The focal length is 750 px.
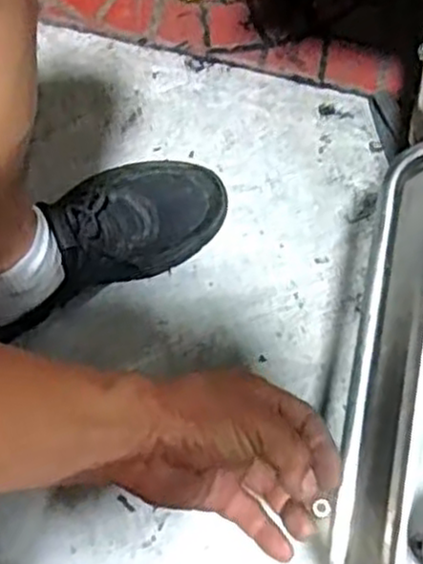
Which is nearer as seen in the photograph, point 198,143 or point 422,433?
point 422,433

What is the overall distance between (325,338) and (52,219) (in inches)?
11.26

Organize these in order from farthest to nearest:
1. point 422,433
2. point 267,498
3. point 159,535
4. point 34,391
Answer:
point 159,535 → point 267,498 → point 422,433 → point 34,391

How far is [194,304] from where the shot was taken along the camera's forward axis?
0.727 meters

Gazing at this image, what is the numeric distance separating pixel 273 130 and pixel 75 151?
20.3 centimetres

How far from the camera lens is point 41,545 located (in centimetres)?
68.6

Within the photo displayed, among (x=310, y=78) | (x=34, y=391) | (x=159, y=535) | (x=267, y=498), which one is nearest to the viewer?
(x=34, y=391)

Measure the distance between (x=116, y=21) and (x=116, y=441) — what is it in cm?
50.1

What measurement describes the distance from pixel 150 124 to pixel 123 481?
40.6 cm

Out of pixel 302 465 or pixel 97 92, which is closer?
pixel 302 465

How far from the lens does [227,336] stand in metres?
0.726

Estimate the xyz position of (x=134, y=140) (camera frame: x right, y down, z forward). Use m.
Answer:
(-0.078, -0.143, 0.742)

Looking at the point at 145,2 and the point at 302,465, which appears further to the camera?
the point at 145,2

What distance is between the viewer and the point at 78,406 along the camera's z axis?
16.03 inches

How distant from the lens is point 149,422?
0.437 meters

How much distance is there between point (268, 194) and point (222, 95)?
0.377 ft

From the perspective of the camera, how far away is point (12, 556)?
68.4 cm

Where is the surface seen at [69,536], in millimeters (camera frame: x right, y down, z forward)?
(-126, 221, 688)

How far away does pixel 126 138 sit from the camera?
2.432ft

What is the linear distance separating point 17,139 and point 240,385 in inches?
7.82

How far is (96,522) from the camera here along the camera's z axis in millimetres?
692

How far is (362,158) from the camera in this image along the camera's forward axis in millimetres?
762

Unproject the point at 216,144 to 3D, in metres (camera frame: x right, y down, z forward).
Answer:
(0.005, -0.140, 0.749)
